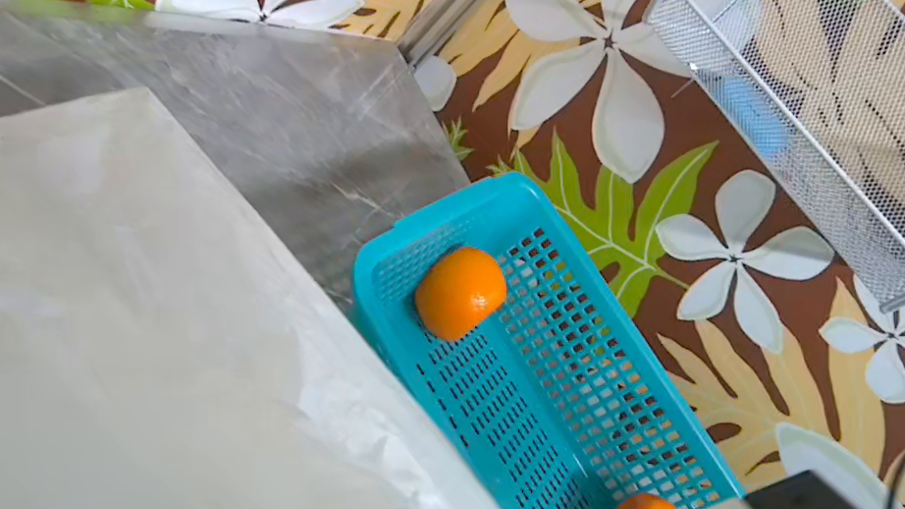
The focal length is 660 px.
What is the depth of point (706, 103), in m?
0.62
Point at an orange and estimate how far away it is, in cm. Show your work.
Position in the image: (463, 286)
Edge pixels: (423, 323), (495, 262)
Size in pixels = sqrt((495 - 423)^2 + (323 - 262)^2) = 94 px
Physical size: about 7.3 cm
Distance = focal length * physical size / size in pixels = 660 * 7.3 / 94 = 51.3 cm
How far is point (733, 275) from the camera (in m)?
0.61
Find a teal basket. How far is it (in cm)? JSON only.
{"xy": [568, 421], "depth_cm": 59.2}
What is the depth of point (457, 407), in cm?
52.4
